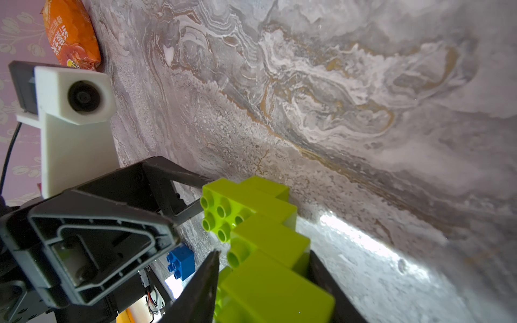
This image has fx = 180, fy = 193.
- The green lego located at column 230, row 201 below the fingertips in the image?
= no
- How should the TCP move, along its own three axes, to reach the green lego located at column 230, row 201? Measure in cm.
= 1.8 to the left, 1.6 up, 2.6 forward
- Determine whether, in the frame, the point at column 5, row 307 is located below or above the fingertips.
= below
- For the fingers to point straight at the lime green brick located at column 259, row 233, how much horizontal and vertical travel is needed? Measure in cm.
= 0.0 to the left, 1.9 up
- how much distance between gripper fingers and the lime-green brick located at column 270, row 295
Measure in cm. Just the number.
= 3.2
